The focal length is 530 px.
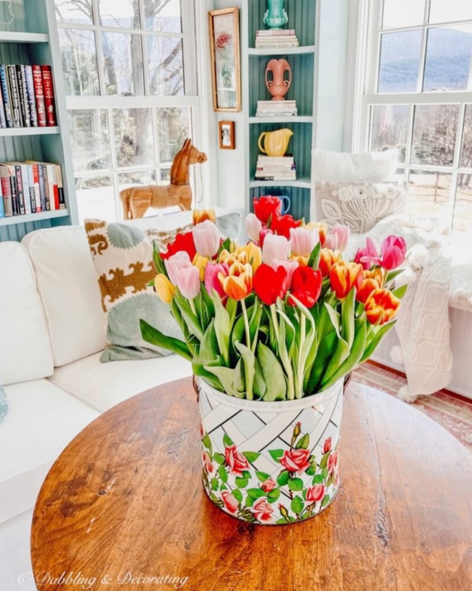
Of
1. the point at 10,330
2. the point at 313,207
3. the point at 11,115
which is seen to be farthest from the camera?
the point at 313,207

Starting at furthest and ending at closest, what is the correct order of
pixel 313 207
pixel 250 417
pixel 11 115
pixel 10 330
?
pixel 313 207, pixel 11 115, pixel 10 330, pixel 250 417

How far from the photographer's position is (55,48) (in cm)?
228

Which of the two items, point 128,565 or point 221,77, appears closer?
point 128,565

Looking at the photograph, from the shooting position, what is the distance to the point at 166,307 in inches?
69.7

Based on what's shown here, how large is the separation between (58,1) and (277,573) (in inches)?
103

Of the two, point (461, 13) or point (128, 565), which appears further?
point (461, 13)

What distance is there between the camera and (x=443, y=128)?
2685 millimetres

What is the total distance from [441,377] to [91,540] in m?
1.77

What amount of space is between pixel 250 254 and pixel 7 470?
926mm

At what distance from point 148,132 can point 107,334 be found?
1498 millimetres

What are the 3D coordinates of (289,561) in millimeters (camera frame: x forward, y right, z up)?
(797, 81, -403)

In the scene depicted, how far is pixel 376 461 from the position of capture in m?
1.02

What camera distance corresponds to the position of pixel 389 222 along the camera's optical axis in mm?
2533

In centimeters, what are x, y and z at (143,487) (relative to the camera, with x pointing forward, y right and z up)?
(96, -17, -35)

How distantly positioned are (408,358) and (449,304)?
0.29m

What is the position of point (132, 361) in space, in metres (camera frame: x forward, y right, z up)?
(1.78, -0.35, -0.22)

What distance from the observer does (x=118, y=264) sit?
175 centimetres

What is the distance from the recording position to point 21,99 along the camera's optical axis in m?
2.26

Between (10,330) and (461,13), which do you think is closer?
(10,330)

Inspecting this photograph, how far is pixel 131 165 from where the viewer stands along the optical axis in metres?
2.86

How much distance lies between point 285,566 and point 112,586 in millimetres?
256

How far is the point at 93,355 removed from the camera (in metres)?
1.87
